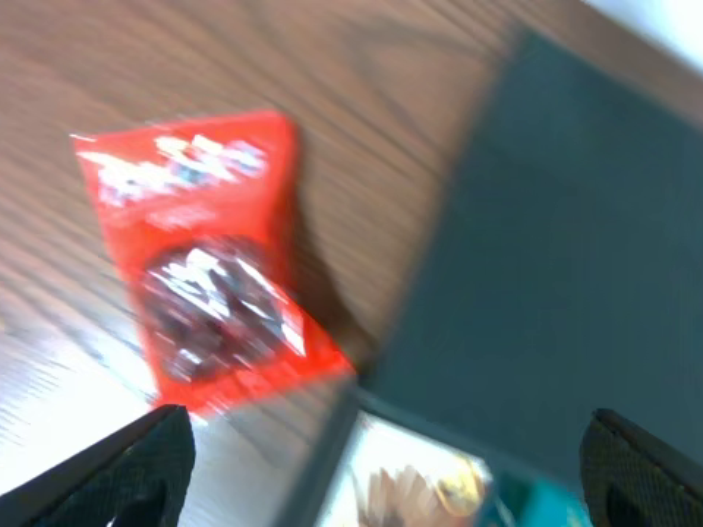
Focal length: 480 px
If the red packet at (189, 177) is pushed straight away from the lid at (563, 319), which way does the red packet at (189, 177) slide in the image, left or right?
Left
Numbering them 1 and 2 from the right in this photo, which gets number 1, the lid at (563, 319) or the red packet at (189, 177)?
The lid
